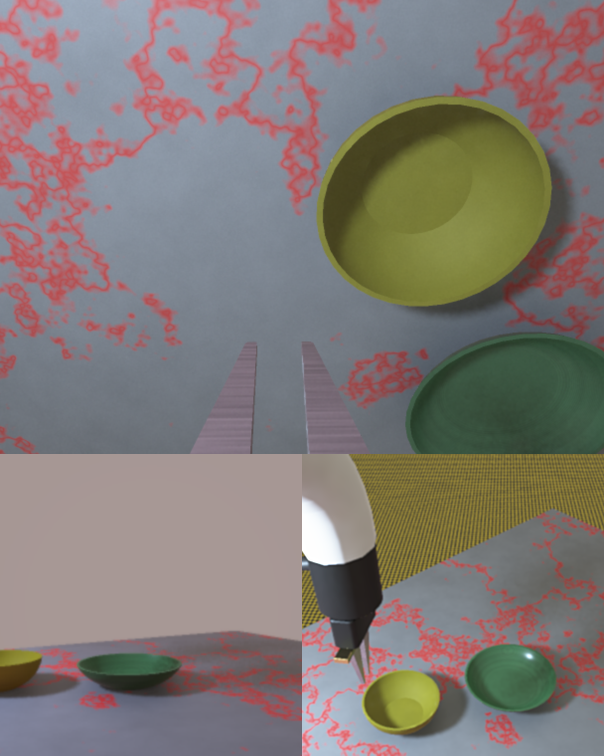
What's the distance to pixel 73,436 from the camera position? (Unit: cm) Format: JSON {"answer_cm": 35.8}
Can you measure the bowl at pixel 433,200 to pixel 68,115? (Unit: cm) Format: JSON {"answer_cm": 19.6}
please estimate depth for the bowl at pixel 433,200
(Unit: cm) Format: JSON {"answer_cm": 26.4}
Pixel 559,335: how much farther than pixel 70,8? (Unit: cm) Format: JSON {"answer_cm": 5.4}
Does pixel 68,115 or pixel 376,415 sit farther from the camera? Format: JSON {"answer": "pixel 376,415"}
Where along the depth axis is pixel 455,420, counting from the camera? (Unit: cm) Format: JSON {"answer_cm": 34.0}
